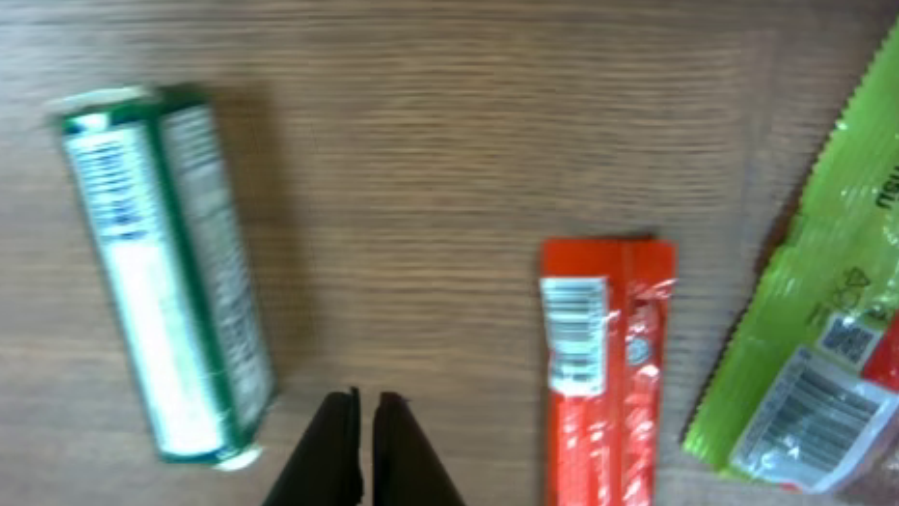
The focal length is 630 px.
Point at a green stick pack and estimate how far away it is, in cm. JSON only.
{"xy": [168, 271], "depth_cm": 14.8}
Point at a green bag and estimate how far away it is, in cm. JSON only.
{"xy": [863, 290], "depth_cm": 15.2}
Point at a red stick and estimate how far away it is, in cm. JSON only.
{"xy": [599, 377], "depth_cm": 17.2}
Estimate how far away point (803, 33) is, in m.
0.154
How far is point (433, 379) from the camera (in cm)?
18.5
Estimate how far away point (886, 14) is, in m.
0.151
